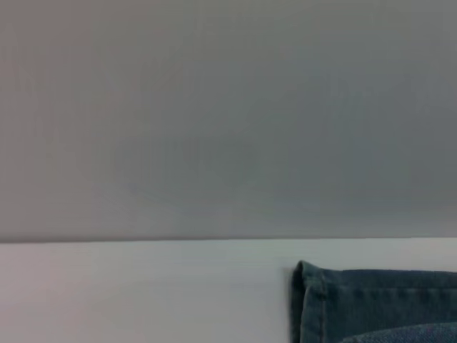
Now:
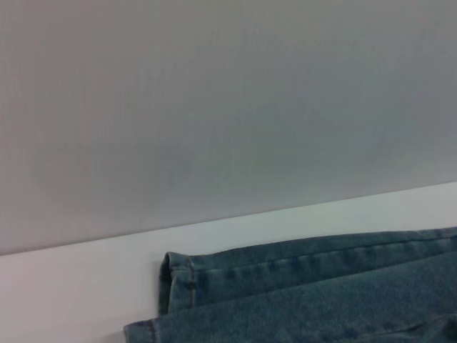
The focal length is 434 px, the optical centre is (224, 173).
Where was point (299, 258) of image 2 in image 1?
[429, 290]
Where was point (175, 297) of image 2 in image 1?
[308, 305]
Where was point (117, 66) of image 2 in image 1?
[303, 87]
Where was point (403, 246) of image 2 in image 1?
out of view
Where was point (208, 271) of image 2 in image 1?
[338, 286]
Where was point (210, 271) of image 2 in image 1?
[339, 286]
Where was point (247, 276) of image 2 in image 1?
[376, 298]
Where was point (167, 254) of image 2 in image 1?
[300, 262]
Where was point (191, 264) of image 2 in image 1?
[322, 276]
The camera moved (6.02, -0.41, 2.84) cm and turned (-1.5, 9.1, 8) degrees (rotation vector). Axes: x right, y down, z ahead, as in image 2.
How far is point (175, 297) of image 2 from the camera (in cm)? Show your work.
In image 1: (308, 305)
Lens distortion: small
Corrected for the turn = (308, 305) rotated by (1.5, -9.1, -8) degrees = (254, 282)
Shift in x = 254 - 175 = 79 px
Pixels from centre = 254 - 224 = 30 px
Depth = (focal length × move right - pixels from centre × move ahead) / shift = (434 × 6.02 - 30 × 2.84) / 79 = (2612.68 - 85.2) / 79 = 2527.48 / 79 = 32.0 cm
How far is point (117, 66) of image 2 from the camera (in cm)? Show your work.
In image 1: (303, 87)
Lens distortion: small
Corrected for the turn = (303, 87) rotated by (1.5, -9.1, -8) degrees = (220, 71)
Shift in x = 220 - 117 = 103 px
Pixels from centre = 220 - 224 = -4 px
Depth = (focal length × move right - pixels from centre × move ahead) / shift = (434 × 6.02 - (-4) × 2.84) / 103 = (2612.68 - (-11.36)) / 103 = 2624.04 / 103 = 25.5 cm
